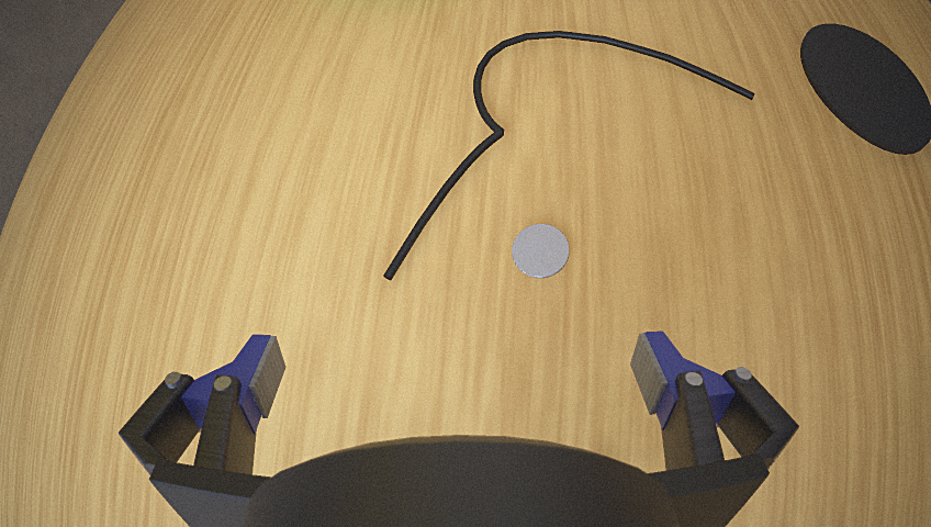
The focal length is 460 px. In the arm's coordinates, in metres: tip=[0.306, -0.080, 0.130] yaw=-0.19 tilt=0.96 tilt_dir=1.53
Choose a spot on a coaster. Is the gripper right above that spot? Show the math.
Coaster: at (867, 88)
Going straight down, the gripper lands at: (486, 379)
Offset right in the picture ≈ 0.224 m
Offset up in the picture ≈ 0.133 m
Picture right, in the arm's axes = (cos(yaw), sin(yaw)) = (cos(-0.19), sin(-0.19)) = (0.982, -0.189)
Picture up, in the arm's axes = (-sin(yaw), cos(yaw)) = (0.189, 0.982)
Move = offset right · picture right + offset up · picture up = 0.224 · (0.982, -0.189) + 0.133 · (0.189, 0.982) = (0.245, 0.088) m
Goal = tip + move = (0.306, -0.080) + (0.245, 0.088) = (0.551, 0.008) m
Length of the move = √(0.245² + 0.088²) = 0.260 m
Lined up (within 0.02 m)? 0.260 ≥ 0.02, so no
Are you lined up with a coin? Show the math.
Coin: at (540, 250)
Going straight down, the gripper lands at: (486, 379)
Offset right in the picture ≈ 0.023 m
Offset up in the picture ≈ 0.049 m
Picture right, in the arm's axes = (cos(yaw), sin(yaw)) = (cos(-0.19), sin(-0.19)) = (0.982, -0.189)
Picture up, in the arm's axes = (-sin(yaw), cos(yaw)) = (0.189, 0.982)
Move = offset right · picture right + offset up · picture up = 0.023 · (0.982, -0.189) + 0.049 · (0.189, 0.982) = (0.032, 0.044) m
Goal = tip + move = (0.306, -0.080) + (0.032, 0.044) = (0.338, -0.036) m
Length of the move = √(0.032² + 0.044²) = 0.054 m
Lined up (within 0.02 m)? 0.054 ≥ 0.02, so no
